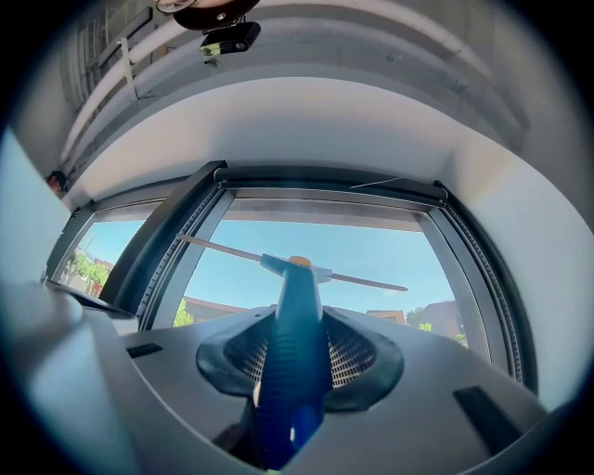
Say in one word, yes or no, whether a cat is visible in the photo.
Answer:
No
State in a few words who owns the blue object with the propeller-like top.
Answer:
Can't tell from the photo.
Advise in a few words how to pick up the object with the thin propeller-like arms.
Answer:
Grip its body, not the thin arms.
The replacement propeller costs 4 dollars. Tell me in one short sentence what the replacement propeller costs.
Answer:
The replacement propeller costs 4 dollars.
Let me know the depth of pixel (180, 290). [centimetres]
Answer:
23.3
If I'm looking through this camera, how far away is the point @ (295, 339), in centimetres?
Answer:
7.6
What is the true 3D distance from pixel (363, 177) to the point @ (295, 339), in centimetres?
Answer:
42.8
